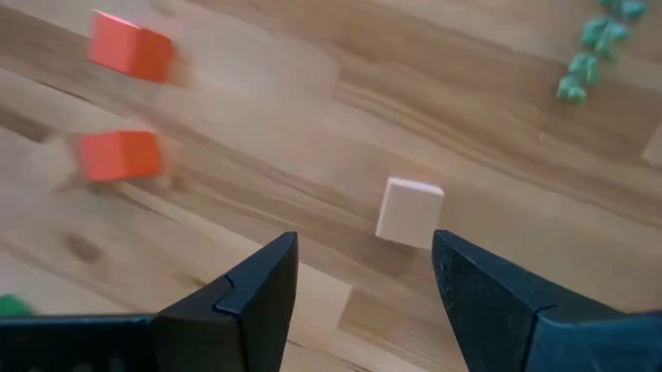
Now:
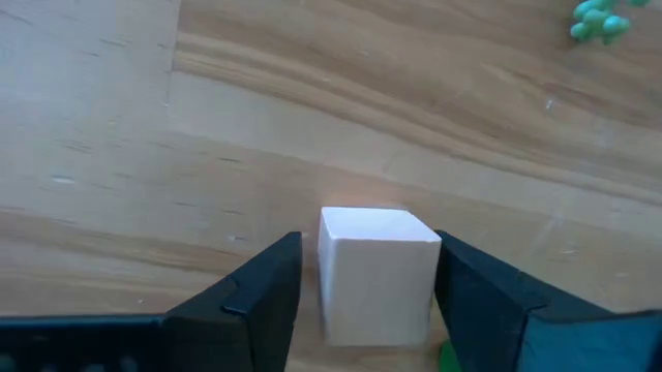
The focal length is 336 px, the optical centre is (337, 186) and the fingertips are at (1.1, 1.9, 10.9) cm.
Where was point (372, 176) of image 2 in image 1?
[425, 166]
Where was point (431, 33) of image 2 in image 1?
[469, 90]
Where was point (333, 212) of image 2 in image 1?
[396, 181]
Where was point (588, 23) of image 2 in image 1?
[561, 91]
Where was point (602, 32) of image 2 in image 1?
[572, 97]
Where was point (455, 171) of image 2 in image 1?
[476, 170]
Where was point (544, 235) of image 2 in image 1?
[533, 223]
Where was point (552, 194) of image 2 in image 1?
[541, 196]
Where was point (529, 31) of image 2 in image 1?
[529, 92]
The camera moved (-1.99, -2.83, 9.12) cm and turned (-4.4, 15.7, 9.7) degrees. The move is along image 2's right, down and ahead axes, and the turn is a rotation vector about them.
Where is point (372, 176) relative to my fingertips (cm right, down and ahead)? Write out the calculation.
Same point in image 1: (425, 166)
Lens distortion: small
Without the rotation = (425, 166) rotated by (4.4, -15.7, -9.7) degrees = (325, 134)
Disparity in x = 325 − 372 = -47 px
Pixels from centre = 325 − 337 = -12 px
Depth = (focal length × move right − pixels from centre × move ahead) ÷ disparity = (336 × (-1.99) − (-12) × 9.12) ÷ (-47) = (-668.64 − (-109.44)) ÷ (-47) = -559.2 ÷ (-47) = 11.9 cm
Right of the camera = (x − centre x) × depth ÷ focal length = (372 − 337) × 11.9 ÷ 336 = 1.2 cm
Down from the camera = (y − centre y) × depth ÷ focal length = (176 − 186) × 11.9 ÷ 336 = -0.4 cm
From the fingertips = (right, down, depth) − fingertips = (1.2, -0.4, 11.9) − (1.1, 1.9, 10.9) = (0.1, -2.3, 1.0) cm
Between the fingers? no
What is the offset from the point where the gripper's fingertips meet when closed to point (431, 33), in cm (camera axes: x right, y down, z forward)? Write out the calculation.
Same point in image 1: (469, 90)
Lens distortion: small
Without the rotation = (469, 90) rotated by (4.4, -15.7, -9.7) degrees = (354, 55)
Disparity in x = 354 − 431 = -77 px
Pixels from centre = 354 − 337 = 17 px
Depth = (focal length × move right − pixels from centre × move ahead) ÷ disparity = (336 × (-1.99) − 17 × 9.12) ÷ (-77) = (-668.64 − 155.04) ÷ (-77) = -823.68 ÷ (-77) = 10.7 cm
Right of the camera = (x − centre x) × depth ÷ focal length = (431 − 337) × 10.7 ÷ 336 = 3.0 cm
Down from the camera = (y − centre y) × depth ÷ focal length = (33 − 186) × 10.7 ÷ 336 = -4.9 cm
From the fingertips = (right, down, depth) − fingertips = (3.0, -4.9, 10.7) − (1.1, 1.9, 10.9) = (1.9, -6.8, -0.2) cm
Between the fingers? no
